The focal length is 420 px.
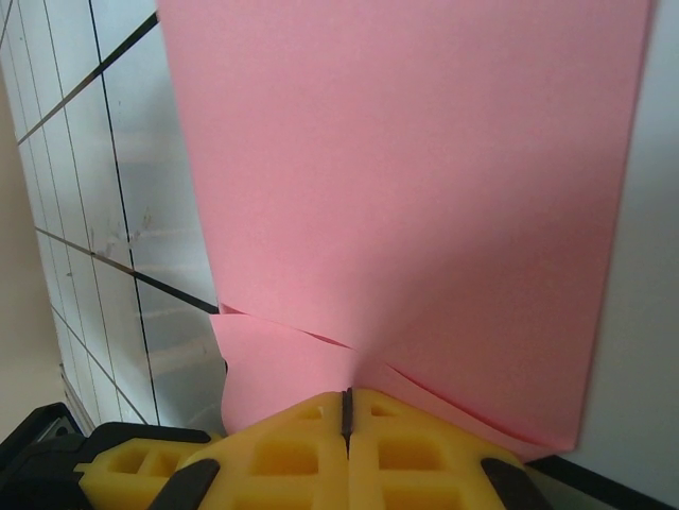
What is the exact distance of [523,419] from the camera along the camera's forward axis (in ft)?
0.214

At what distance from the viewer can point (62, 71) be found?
0.846ft

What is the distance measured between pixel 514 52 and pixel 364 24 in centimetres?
3.0

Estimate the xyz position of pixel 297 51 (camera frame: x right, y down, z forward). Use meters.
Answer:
(-0.009, -0.044, 0.089)

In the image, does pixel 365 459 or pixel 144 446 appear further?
pixel 144 446

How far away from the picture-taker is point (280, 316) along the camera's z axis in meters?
0.112

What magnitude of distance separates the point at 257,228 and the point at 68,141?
0.245 m

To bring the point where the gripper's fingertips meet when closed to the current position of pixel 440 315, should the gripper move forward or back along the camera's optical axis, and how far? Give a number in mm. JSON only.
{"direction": "back", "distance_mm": 20}

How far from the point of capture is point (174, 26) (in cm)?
12.9

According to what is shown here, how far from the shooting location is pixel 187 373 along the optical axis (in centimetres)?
18.3

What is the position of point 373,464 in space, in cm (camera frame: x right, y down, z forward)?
(0.5, 3.0, 6.1)

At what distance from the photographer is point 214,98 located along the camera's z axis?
0.385 feet

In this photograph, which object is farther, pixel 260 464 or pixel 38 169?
pixel 38 169

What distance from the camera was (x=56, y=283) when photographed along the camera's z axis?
457 millimetres

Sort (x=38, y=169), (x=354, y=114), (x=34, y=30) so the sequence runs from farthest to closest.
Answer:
(x=38, y=169) → (x=34, y=30) → (x=354, y=114)

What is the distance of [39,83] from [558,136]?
38.9 centimetres

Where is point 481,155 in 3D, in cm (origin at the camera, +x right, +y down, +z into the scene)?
(2.1, -1.5, 6.2)

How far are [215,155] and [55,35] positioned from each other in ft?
0.708

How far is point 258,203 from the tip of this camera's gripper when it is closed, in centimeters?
5.7

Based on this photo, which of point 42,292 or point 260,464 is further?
point 42,292

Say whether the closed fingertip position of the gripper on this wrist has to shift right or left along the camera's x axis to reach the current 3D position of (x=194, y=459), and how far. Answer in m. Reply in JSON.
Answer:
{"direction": "left", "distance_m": 0.024}

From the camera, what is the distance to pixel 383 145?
76 mm

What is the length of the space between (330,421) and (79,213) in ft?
0.971

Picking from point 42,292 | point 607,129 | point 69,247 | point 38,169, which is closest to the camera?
point 607,129

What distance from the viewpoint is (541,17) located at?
5.3 cm

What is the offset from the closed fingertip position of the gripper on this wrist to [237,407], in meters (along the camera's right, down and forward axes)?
(-0.037, 0.016, 0.051)

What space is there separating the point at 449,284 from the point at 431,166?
0.020m
